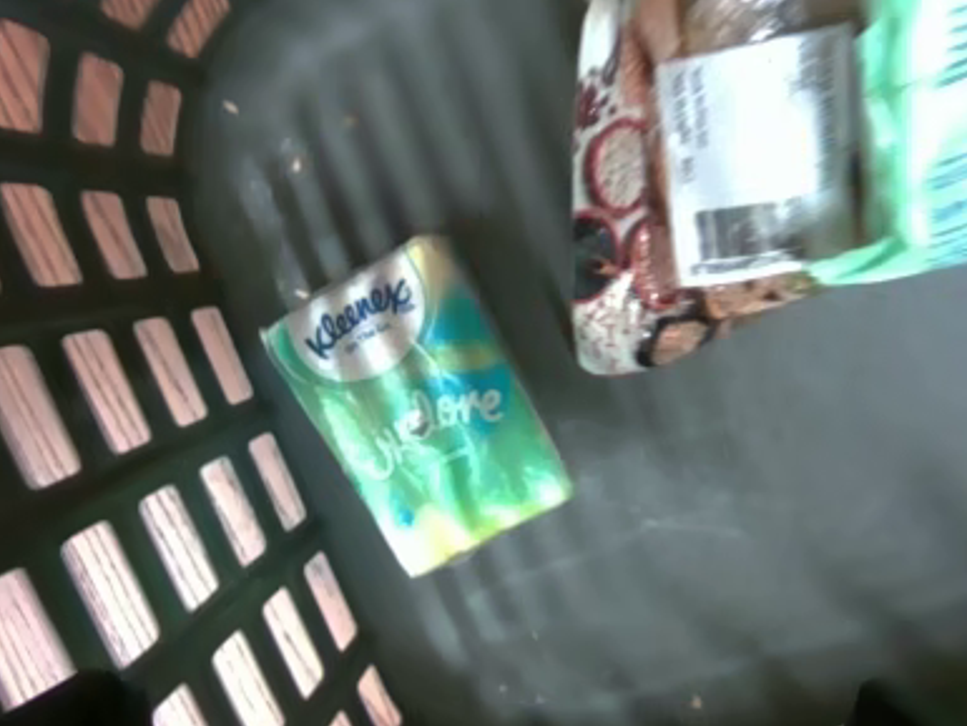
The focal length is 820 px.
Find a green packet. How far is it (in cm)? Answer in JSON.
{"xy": [388, 355], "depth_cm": 19.9}
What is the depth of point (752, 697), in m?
0.23
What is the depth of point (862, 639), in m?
0.23
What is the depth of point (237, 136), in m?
0.22
